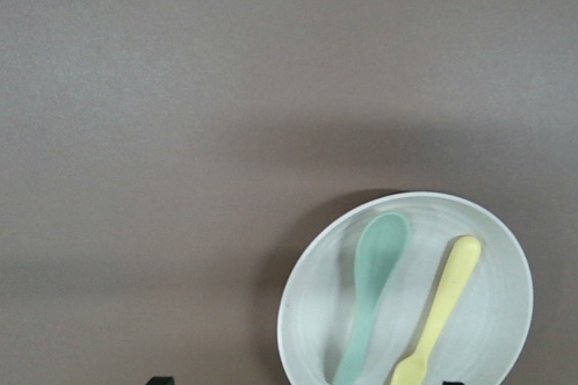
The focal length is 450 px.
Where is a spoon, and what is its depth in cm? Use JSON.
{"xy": [383, 240], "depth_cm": 32.5}
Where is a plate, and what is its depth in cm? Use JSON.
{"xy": [476, 353], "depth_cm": 37.9}
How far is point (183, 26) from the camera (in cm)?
28.0
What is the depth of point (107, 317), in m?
0.318
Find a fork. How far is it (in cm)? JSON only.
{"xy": [409, 373], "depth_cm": 36.9}
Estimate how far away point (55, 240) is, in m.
0.299
